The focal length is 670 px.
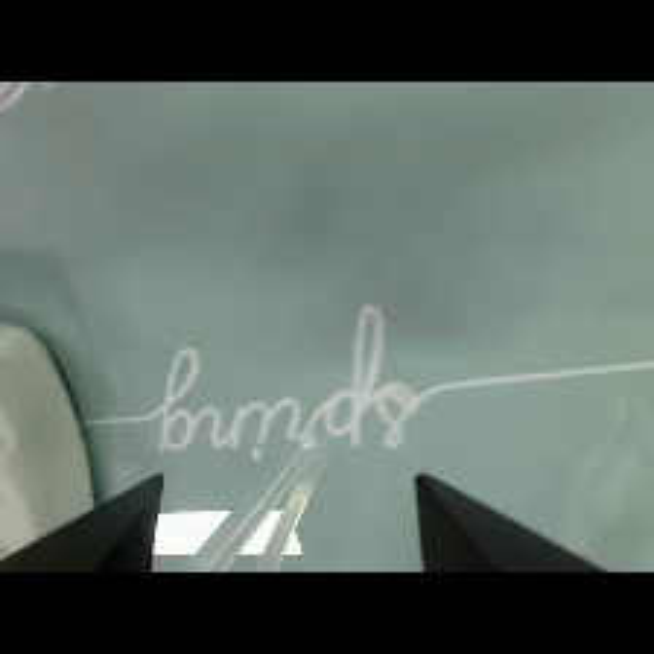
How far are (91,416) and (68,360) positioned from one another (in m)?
0.024

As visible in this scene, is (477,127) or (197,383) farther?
(197,383)

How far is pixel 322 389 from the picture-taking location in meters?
0.215

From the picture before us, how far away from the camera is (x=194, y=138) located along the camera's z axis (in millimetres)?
200

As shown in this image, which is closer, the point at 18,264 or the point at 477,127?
the point at 477,127

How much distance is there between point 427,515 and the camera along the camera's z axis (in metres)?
0.184

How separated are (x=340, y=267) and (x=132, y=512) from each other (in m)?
0.090

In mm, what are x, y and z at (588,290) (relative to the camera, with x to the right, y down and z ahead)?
(78, -19, 173)

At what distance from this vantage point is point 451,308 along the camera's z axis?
189 mm

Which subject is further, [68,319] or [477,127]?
[68,319]

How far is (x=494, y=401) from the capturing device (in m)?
0.195

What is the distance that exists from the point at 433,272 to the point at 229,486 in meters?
0.112

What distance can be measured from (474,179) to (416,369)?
5.7 centimetres

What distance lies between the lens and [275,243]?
0.663ft

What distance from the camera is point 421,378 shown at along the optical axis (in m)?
0.200

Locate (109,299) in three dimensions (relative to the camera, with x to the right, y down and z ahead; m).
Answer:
(-0.061, -0.022, 0.235)

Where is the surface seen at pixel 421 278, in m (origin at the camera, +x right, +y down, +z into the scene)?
(0.039, -0.024, 0.189)

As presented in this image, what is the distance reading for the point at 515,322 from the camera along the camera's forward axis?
0.183 m

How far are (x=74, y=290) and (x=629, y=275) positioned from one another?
0.578 feet

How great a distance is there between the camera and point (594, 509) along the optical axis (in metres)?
0.196

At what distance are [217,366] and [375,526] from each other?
77 mm
